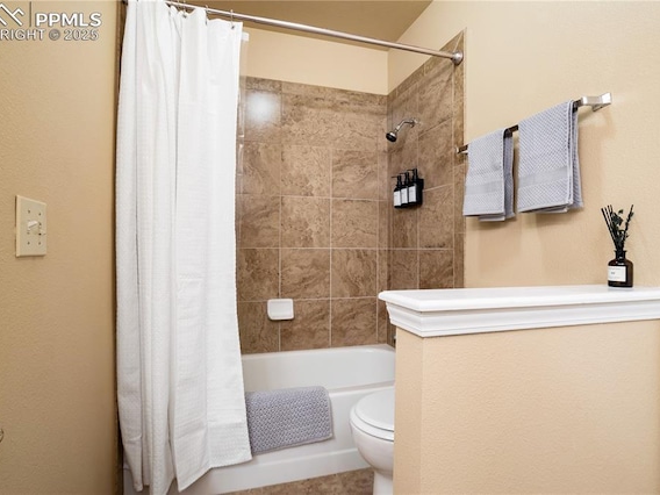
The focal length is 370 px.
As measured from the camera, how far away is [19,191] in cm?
72

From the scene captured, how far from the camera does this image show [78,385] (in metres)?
1.06

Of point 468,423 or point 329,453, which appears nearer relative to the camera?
point 468,423

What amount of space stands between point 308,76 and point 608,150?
192cm

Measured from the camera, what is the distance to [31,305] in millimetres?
781

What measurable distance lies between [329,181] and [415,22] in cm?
114

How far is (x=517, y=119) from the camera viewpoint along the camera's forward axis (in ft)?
5.00

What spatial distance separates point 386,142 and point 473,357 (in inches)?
84.4

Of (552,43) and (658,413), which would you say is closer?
(658,413)

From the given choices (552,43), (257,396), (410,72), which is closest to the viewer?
(552,43)

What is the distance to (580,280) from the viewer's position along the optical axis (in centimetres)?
124

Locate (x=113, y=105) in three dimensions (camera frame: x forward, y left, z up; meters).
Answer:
(1.40, 0.83, 0.55)

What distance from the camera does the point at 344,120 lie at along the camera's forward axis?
259 cm

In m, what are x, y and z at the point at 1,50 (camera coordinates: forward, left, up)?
(0.66, 0.59, 0.36)

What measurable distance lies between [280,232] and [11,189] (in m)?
1.79

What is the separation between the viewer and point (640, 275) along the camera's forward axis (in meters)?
1.06

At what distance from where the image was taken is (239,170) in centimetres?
169

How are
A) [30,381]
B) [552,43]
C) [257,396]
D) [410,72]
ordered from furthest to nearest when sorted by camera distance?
[410,72] → [257,396] → [552,43] → [30,381]

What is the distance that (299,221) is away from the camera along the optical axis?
2493mm

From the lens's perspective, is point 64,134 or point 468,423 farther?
point 64,134

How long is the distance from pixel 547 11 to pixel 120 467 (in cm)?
246

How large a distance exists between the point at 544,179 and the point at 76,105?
59.5 inches

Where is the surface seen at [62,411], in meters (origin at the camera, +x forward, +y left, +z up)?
(0.94, 0.69, -0.42)
